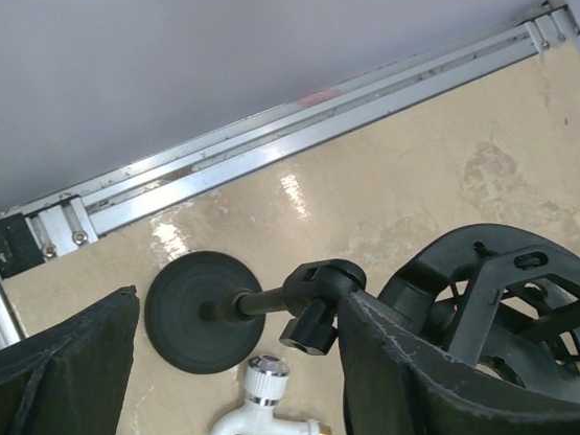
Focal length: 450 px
> Which is the more distant of the spot at pixel (286,356) and the spot at pixel (480,32)?
The spot at pixel (480,32).
> Find the real distance, not the image one, between the spot at pixel (480,32) and the spot at pixel (167,378). No need to be exact.
54 centimeters.
> camera-to-spot at pixel (509,210) minus camera-to-spot at pixel (198,227)? No need to be exact.
10 centimeters.
> What's the camera depth reading for the spot at pixel (30,51)? No need to be exact.
23 centimeters.
> What depth does the camera see the spot at pixel (236,192) at? No need to be exact.
44 centimeters.
> Give me the depth of the spot at pixel (167,378). No need to be exact.
39 centimeters.
